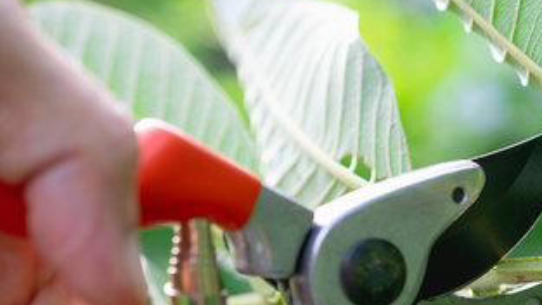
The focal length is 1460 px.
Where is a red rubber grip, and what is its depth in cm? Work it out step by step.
Pixel: (189, 181)
Endpoints: (141, 155), (250, 212)
Apparent size = √((250 − 141)² + (212 − 155)²) = 123 px
Physical size ≈ 2.6 cm
Distance from the camera = focal length × physical size ÷ apparent size = 1460 × 2.6 ÷ 123 = 30.9 cm
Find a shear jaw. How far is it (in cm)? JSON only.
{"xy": [364, 269], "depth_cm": 33.6}
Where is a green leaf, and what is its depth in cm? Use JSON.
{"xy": [148, 85], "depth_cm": 42.4}
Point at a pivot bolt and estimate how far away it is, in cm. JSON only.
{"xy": [373, 272], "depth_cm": 33.7}
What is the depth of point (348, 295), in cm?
33.7
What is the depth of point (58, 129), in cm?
28.1
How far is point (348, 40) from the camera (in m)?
0.38
